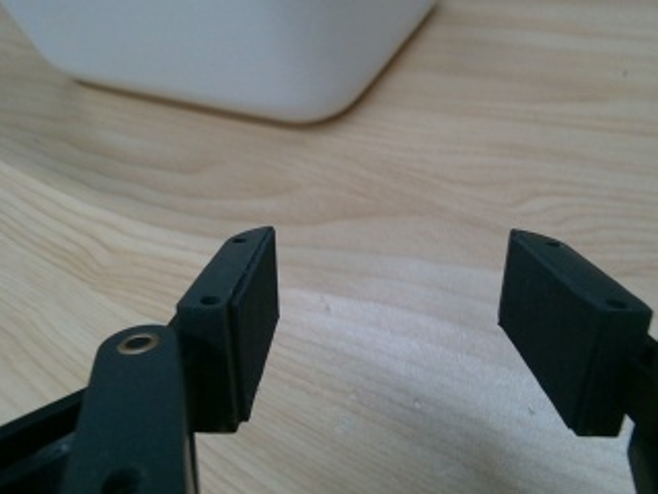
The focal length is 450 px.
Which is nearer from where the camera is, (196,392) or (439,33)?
(196,392)

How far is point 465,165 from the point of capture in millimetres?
191

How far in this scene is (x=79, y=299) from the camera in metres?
0.19

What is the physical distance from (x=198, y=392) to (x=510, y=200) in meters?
0.14

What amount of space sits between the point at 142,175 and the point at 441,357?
0.588 feet

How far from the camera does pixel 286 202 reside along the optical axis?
7.90 inches

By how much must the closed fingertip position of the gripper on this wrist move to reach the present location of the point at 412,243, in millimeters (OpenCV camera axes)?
(17, -10, 59)

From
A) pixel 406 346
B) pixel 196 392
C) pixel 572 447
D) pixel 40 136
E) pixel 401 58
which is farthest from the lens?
pixel 40 136

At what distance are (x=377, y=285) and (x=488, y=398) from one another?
5.4cm

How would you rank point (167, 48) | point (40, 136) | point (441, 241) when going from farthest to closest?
point (40, 136)
point (167, 48)
point (441, 241)

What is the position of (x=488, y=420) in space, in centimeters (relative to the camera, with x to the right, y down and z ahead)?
(4.6, 5.0, 12.6)

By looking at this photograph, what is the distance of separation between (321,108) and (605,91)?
0.13 m

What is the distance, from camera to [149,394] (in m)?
0.06

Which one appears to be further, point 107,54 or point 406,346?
point 107,54

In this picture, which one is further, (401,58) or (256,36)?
(401,58)

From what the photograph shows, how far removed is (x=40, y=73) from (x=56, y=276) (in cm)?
22.3

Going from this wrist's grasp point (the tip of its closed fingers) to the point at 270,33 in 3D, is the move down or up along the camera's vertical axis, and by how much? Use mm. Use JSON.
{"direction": "up", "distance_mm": 96}

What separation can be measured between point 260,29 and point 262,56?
0.49 inches

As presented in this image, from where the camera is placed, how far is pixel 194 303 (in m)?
0.07

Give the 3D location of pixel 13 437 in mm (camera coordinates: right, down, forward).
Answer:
(-44, 27, 64)

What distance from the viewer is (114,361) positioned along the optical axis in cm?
6.6

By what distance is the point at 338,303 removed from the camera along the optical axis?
0.530ft

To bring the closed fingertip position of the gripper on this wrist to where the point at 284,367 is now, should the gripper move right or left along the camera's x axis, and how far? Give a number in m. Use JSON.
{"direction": "left", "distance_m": 0.030}

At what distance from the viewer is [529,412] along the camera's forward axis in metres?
0.12

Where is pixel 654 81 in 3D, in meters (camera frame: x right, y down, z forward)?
(0.153, -0.078, 0.200)

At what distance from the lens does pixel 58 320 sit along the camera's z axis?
7.37 inches

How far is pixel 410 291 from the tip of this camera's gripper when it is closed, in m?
0.05
